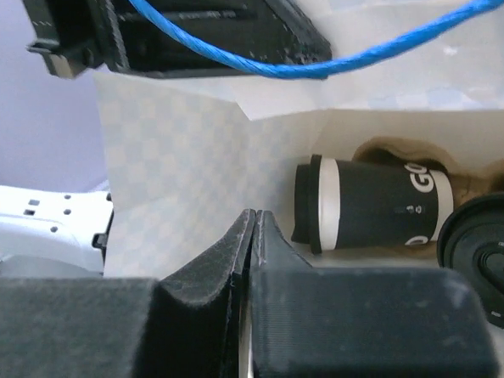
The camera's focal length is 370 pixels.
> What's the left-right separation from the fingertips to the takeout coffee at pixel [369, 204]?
Right by 8.1 centimetres
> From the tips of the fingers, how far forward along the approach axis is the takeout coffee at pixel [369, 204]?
Around 8.4 centimetres
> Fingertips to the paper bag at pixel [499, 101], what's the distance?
Around 9.9 centimetres
